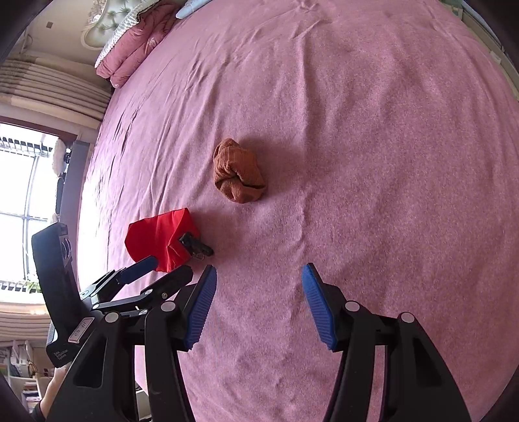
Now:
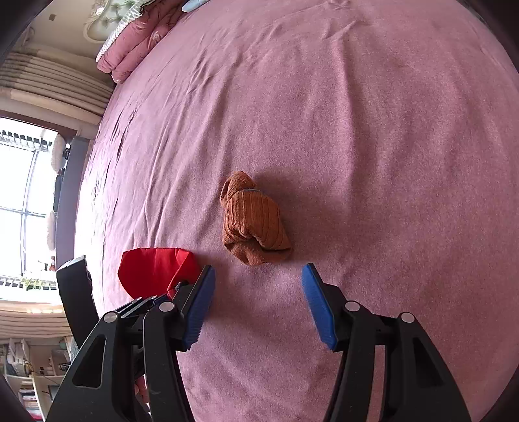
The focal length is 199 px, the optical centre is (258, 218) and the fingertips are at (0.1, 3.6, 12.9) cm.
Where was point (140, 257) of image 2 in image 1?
[145, 225]
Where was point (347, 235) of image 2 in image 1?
[306, 169]
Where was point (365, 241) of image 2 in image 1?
[320, 172]
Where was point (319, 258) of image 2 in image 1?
[287, 188]
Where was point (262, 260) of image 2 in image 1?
[243, 192]
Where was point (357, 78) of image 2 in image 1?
[313, 64]
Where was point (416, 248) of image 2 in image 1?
[363, 172]
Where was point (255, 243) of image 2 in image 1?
[237, 178]
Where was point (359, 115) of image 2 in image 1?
[312, 89]
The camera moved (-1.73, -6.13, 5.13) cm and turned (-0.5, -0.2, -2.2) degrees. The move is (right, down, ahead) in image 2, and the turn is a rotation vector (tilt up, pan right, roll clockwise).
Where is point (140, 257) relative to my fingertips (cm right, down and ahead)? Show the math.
Match in image 1: (145, 225)
Lens distortion: too large to triangulate
Depth by eye ~ 27.7 cm
Right of the camera ~ -18.9 cm
Down from the camera ~ 6.3 cm
From the fingertips = (right, down, depth) - fingertips = (-18.9, 6.3, 27.7) - (0.1, 3.6, 12.9) = (-19.0, 2.7, 14.8) cm
Between the fingers? no
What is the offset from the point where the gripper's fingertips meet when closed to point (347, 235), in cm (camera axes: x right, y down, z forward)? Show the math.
Match in image 1: (306, 169)
Lens distortion: small
With the camera's turn undone = (306, 169) rotated by (0.5, 0.2, 2.2) degrees = (309, 169)
Shift in y = 169 - 235 = -66 px
Pixels from centre = 169 - 218 = -49 px
Depth = (focal length * move down - pixels from centre * move ahead) / shift = (199 * (-6.13) - (-49) * 5.13) / (-66) = (-1219.87 - (-251.37)) / (-66) = -968.5 / (-66) = 14.7 cm
Right of the camera ~ 7.1 cm
Down from the camera ~ 1.4 cm
From the fingertips = (right, down, depth) - fingertips = (7.1, 1.4, 14.7) - (0.1, 3.6, 12.9) = (7.0, -2.2, 1.8) cm
Between the fingers? no
